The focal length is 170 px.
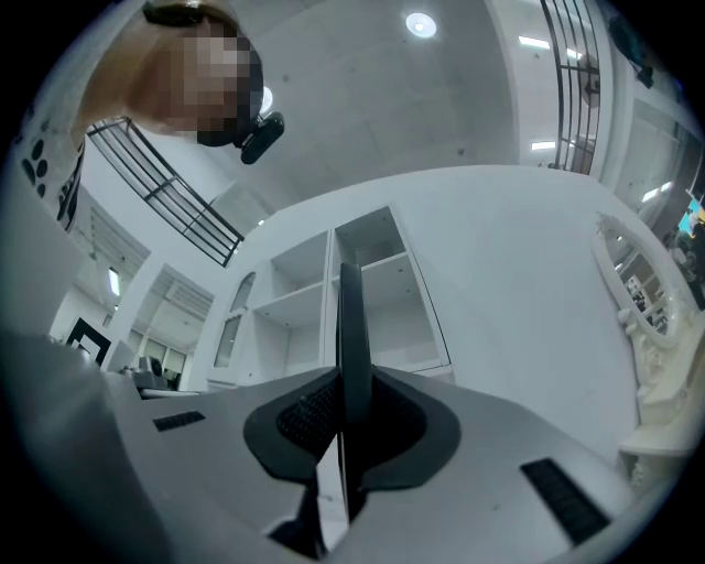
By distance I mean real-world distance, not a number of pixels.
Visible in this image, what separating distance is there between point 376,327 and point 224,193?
422.3 centimetres

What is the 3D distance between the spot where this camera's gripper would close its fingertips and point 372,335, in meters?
0.548

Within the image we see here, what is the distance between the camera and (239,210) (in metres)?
3.139

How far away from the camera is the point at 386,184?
1.348 meters

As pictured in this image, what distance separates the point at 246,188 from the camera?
2.852m

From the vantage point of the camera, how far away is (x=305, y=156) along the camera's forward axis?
101.04 inches

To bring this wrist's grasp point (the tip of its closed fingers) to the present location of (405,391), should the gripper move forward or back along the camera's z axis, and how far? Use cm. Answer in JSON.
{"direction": "back", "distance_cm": 3.7}

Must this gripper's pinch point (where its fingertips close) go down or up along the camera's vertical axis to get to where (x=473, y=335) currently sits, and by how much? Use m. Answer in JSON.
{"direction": "down", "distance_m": 0.122}

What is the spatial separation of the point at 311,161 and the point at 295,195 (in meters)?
0.780

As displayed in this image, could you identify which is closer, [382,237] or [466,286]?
[466,286]

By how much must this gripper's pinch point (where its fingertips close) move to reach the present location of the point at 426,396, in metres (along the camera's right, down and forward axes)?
(0.038, -0.003, -0.044)

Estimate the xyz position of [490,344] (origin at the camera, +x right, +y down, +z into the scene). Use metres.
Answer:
(0.431, 0.198, 0.432)

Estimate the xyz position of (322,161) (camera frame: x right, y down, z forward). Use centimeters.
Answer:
(-62.7, -223.6, 265.3)

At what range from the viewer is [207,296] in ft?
6.411

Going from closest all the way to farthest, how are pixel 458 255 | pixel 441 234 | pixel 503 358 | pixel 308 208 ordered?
pixel 503 358
pixel 458 255
pixel 441 234
pixel 308 208

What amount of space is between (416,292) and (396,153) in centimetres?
308.7

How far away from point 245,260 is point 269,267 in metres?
1.452

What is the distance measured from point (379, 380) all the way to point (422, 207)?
1.077 m

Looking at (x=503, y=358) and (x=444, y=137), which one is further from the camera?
(x=444, y=137)

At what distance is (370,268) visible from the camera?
1.641 ft

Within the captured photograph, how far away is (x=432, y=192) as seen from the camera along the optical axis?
99.6 centimetres

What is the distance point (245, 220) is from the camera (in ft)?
10.748

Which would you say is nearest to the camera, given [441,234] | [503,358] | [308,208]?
[503,358]

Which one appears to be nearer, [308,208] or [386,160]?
[308,208]

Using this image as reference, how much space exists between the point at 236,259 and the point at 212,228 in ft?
3.253

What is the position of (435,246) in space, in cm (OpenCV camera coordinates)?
(37.3, -17.1, 73.2)

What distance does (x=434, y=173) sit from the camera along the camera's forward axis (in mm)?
1152
